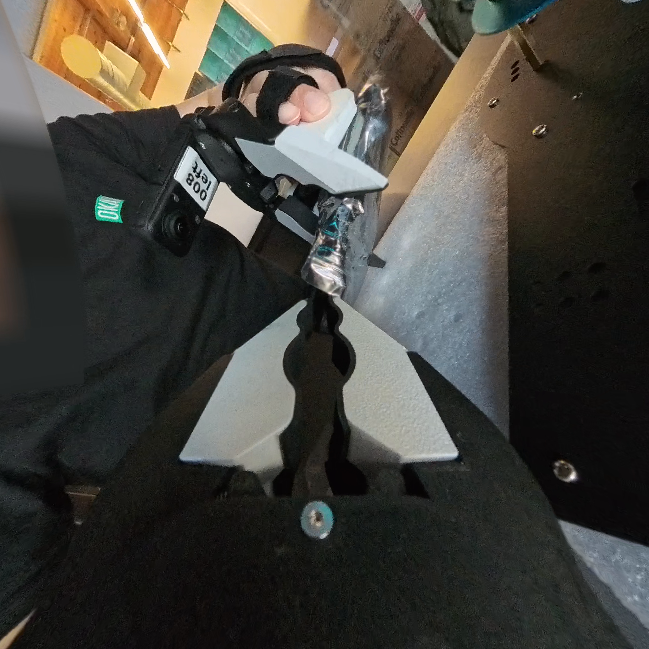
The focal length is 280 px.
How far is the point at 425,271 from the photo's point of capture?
0.17 metres

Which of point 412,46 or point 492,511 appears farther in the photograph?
point 412,46

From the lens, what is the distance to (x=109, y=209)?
31.5 cm

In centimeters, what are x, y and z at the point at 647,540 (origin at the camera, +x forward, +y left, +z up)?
(6.3, -7.0, -4.7)

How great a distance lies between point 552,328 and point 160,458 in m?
0.12

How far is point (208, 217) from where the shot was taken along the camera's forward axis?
7.025 feet

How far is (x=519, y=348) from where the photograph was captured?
0.327ft

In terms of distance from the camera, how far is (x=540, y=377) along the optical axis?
91mm

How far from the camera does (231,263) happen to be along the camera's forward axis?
36.2 centimetres

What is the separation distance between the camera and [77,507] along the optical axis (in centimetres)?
27.9

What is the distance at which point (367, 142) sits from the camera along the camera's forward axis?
0.547 feet

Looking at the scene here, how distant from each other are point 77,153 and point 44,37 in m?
2.23

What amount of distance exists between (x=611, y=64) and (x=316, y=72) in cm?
15.9

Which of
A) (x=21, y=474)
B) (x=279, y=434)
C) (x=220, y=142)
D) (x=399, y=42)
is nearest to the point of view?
(x=279, y=434)

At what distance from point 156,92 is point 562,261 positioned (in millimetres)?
4998

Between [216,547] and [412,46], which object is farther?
[412,46]

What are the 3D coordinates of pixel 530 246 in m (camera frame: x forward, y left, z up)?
(0.111, -0.080, 0.031)

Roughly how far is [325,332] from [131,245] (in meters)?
0.28

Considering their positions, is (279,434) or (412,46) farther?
(412,46)

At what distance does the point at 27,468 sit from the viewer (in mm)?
245

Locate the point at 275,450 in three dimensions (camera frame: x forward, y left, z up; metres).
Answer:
(0.069, 0.012, -0.031)

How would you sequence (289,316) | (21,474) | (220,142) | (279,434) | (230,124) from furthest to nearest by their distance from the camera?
(21,474) → (220,142) → (230,124) → (289,316) → (279,434)

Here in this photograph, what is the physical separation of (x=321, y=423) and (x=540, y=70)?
9.23 inches
